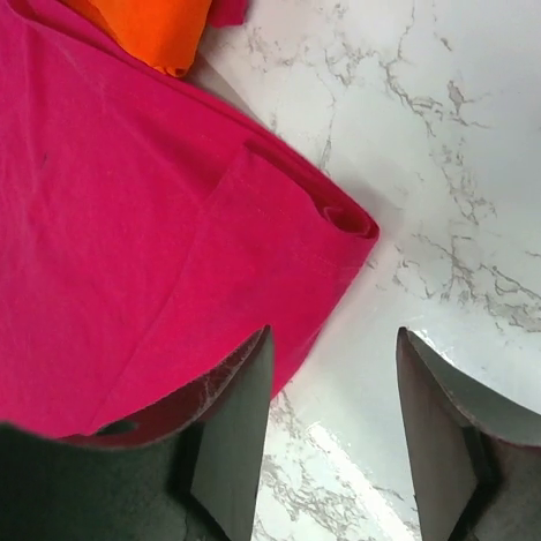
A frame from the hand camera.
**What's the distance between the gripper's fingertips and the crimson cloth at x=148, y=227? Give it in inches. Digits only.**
7.0

